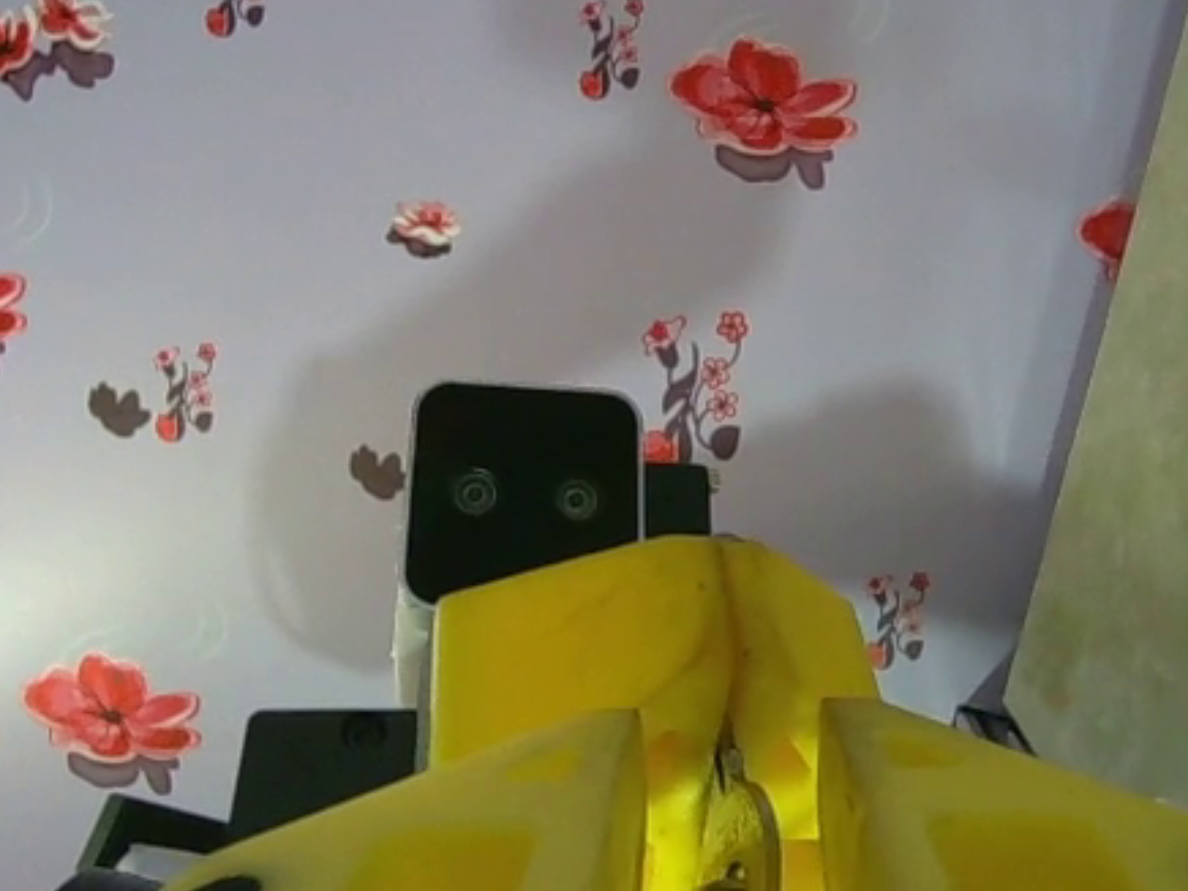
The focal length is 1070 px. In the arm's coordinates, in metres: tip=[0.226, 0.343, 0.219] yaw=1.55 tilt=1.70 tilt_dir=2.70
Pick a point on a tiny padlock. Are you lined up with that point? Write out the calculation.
Tiny padlock: pixel (734, 859)
Going straight down, the gripper lands at: (730, 752)
Offset right in the picture ~ -0.011 m
Offset up in the picture ~ 0.004 m
Picture right, in the arm's axes = (cos(yaw), sin(yaw)) = (cos(1.55), sin(1.55)) = (0.021, 1.000)
Picture up, in the arm's axes = (-sin(yaw), cos(yaw)) = (-1.000, 0.021)
Move = offset right * picture right + offset up * picture up = -0.011 * (0.021, 1.000) + 0.004 * (-1.000, 0.021) = (-0.004, -0.011) m
Target = tip + move = (0.226, 0.343) + (-0.004, -0.011) = (0.222, 0.332) m
Distance to move = sqrt((-0.004)**2 + (-0.011)**2) = 0.012 m
Lined up (within 0.02 m)? 0.012 < 0.02, so yes
